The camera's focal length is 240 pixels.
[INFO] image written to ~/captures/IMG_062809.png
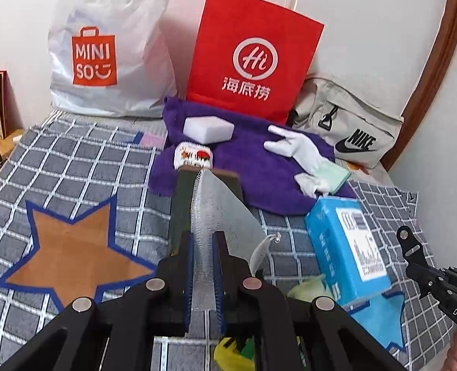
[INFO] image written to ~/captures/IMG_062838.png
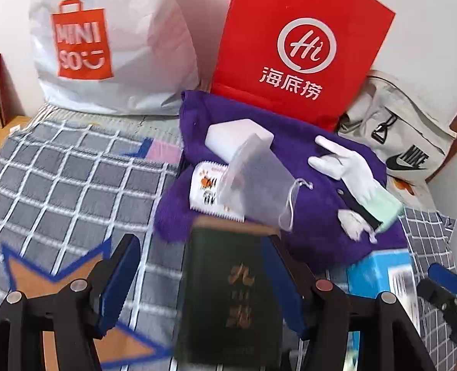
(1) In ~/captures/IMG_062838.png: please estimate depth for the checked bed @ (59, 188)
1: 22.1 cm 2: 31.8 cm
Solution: 1
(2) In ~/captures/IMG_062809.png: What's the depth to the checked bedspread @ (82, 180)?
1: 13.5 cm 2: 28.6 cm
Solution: 2
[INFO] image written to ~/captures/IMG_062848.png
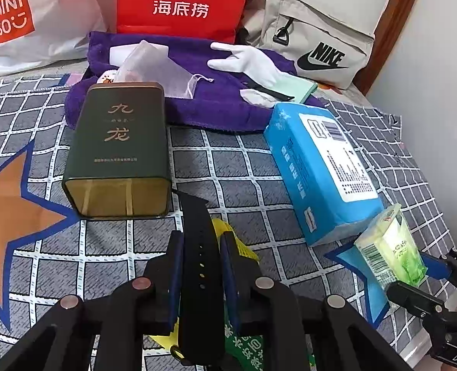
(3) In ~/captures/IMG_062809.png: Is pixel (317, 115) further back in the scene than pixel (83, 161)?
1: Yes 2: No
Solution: 1
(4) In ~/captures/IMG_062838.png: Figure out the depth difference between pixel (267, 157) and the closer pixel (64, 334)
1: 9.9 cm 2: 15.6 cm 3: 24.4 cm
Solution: 3
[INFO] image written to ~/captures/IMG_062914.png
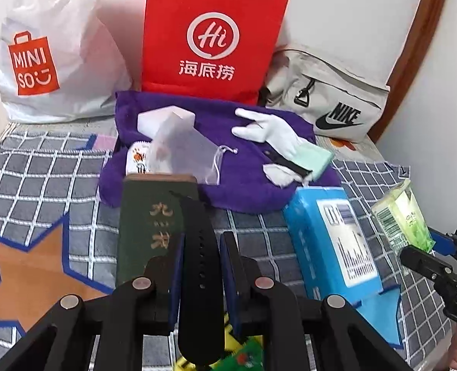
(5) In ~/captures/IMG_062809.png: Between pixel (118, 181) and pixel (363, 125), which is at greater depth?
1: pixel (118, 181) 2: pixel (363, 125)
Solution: 2
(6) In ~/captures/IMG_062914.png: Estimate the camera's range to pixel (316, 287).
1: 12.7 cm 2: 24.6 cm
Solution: 2
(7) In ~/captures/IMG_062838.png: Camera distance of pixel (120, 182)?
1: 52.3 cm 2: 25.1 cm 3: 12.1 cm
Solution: 2
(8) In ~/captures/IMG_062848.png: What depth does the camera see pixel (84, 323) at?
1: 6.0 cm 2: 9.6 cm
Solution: 1
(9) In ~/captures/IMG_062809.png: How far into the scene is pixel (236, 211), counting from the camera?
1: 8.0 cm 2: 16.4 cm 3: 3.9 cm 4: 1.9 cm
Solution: 2
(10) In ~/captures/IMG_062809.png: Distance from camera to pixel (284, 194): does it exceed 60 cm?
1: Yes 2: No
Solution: 2
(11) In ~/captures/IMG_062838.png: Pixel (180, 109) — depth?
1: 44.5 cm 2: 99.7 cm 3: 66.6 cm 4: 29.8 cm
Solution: 4
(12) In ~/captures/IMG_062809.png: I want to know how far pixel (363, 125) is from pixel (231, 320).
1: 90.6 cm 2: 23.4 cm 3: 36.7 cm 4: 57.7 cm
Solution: 4
